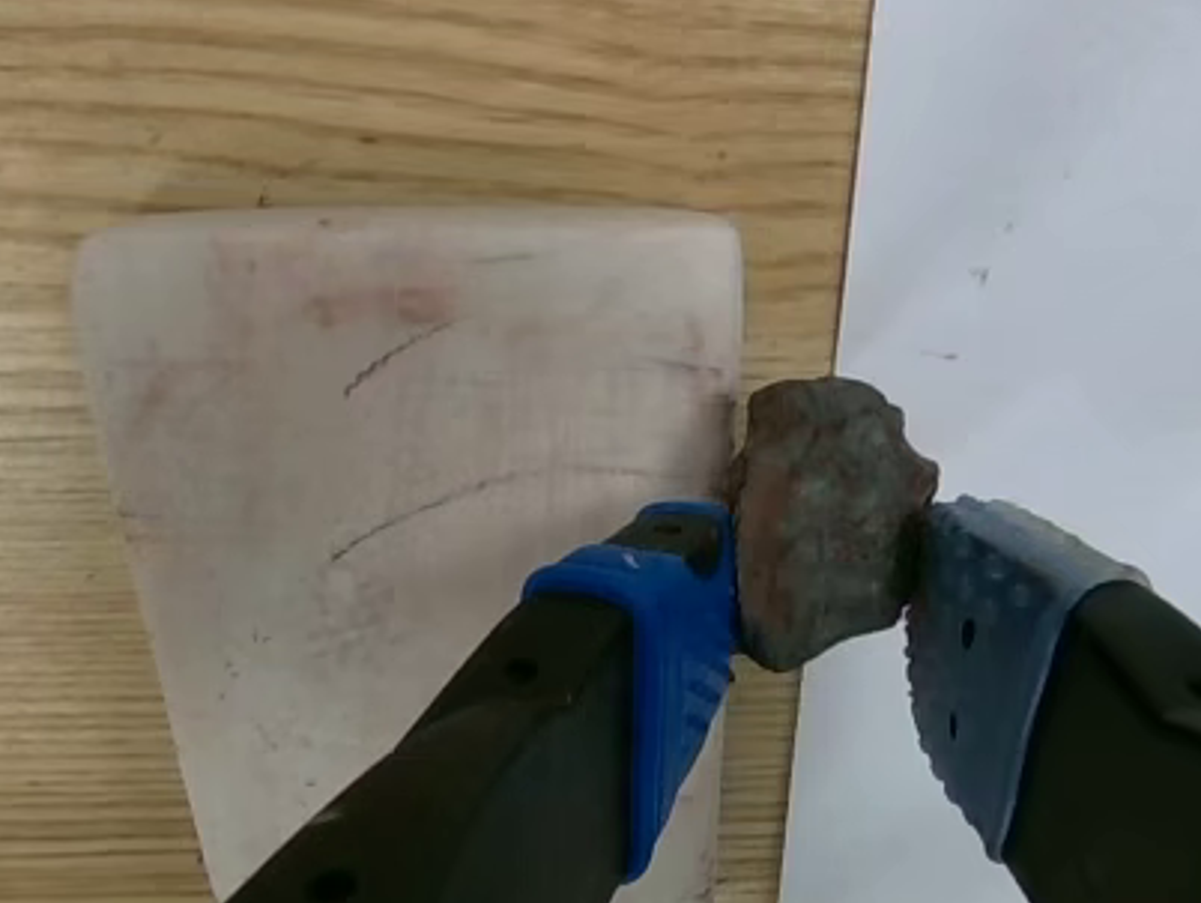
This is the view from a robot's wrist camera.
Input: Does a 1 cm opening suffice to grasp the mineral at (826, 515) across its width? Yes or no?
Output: no
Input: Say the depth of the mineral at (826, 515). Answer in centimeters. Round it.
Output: It's about 13 cm away.
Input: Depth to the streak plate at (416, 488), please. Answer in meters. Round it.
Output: 0.11 m from the camera.
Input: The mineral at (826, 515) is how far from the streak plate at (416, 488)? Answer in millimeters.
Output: Looks like 43 mm.
